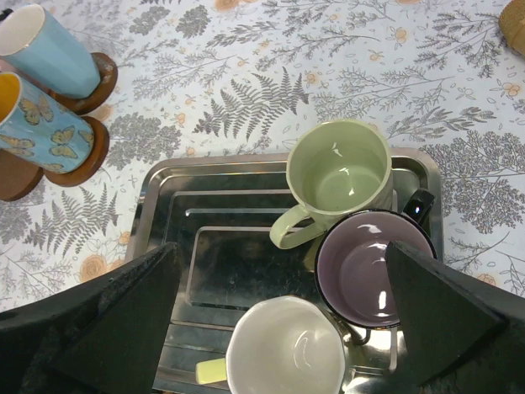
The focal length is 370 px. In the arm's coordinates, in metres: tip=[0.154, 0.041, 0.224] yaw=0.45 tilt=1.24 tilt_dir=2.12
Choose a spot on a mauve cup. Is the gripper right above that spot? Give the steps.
Mauve cup: pixel (352, 275)
Where the gripper would land: (348, 297)
Gap right in the image ≈ 0.001 m
Gap up in the image ≈ 0.021 m
Image right, in the arm's axes = (cos(yaw), sin(yaw)) = (cos(0.45), sin(0.45)) = (0.900, 0.435)
Image up, in the arm's axes = (-sin(yaw), cos(yaw)) = (-0.435, 0.900)
Move = gap right × image right + gap up × image up = 0.001 × (0.900, 0.435) + 0.021 × (-0.435, 0.900) = (-0.008, 0.019) m
Target = tip + move = (0.154, 0.041) + (-0.008, 0.019) = (0.146, 0.060) m
Length of the move = √((-0.008)² + 0.019²) = 0.021 m
Lined up (within 0.02 m)? 0.021 ≥ 0.02, so no
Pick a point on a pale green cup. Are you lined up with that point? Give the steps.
Pale green cup: pixel (340, 181)
Where the gripper would land: (348, 297)
Gap right in the image ≈ -0.006 m
Gap up in the image ≈ 0.123 m
Image right, in the arm's axes = (cos(yaw), sin(yaw)) = (cos(0.45), sin(0.45)) = (0.900, 0.435)
Image up, in the arm's axes = (-sin(yaw), cos(yaw)) = (-0.435, 0.900)
Move = gap right × image right + gap up × image up = -0.006 × (0.900, 0.435) + 0.123 × (-0.435, 0.900) = (-0.059, 0.108) m
Target = tip + move = (0.154, 0.041) + (-0.059, 0.108) = (0.095, 0.149) m
Length of the move = √((-0.059)² + 0.108²) = 0.123 m
Lined up (within 0.02 m)? 0.123 ≥ 0.02, so no
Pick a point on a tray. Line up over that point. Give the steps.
Tray: pixel (214, 201)
Where the gripper would land: (348, 297)
Gap right in the image ≈ -0.157 m
Gap up in the image ≈ 0.120 m
Image right, in the arm's axes = (cos(yaw), sin(yaw)) = (cos(0.45), sin(0.45)) = (0.900, 0.435)
Image up, in the arm's axes = (-sin(yaw), cos(yaw)) = (-0.435, 0.900)
Move = gap right × image right + gap up × image up = -0.157 × (0.900, 0.435) + 0.120 × (-0.435, 0.900) = (-0.194, 0.040) m
Target = tip + move = (0.154, 0.041) + (-0.194, 0.040) = (-0.040, 0.081) m
Length of the move = √((-0.194)² + 0.040²) = 0.198 m
Already lined up (within 0.02 m)? 0.198 ≥ 0.02, so no
